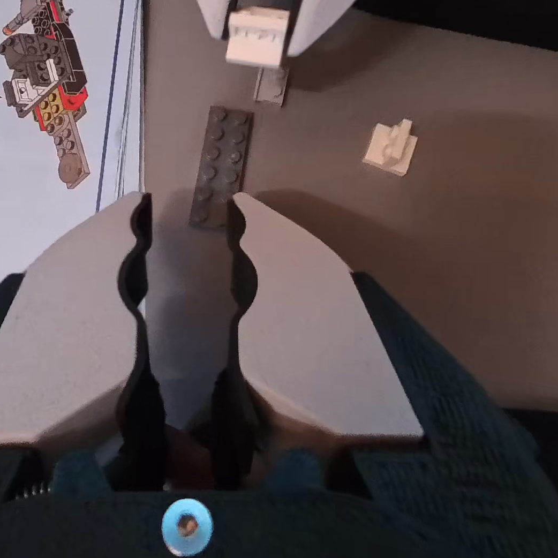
The range from the camera to point (148, 50) is 16.0 cm.
The small white bracket brick at (256, 36) is farther from the camera than point (345, 454) by 4.9 cm.
Of point (60, 371) and the grey table at (484, 245), the lower depth value goes to point (60, 371).
Comparing point (59, 373) and point (138, 161), the smaller distance from the camera belongs to point (59, 373).
In the real scene, the small white bracket brick at (256, 36) and the grey table at (484, 245) are separated by 11.2 cm, point to point.
The estimated depth of point (553, 373) from the camera is 17.3 cm.
The picture puts point (24, 372) at a depth of 6.7 cm.
Measured in 3D, the distance from point (60, 371) to point (148, 50) is 14.3 cm.
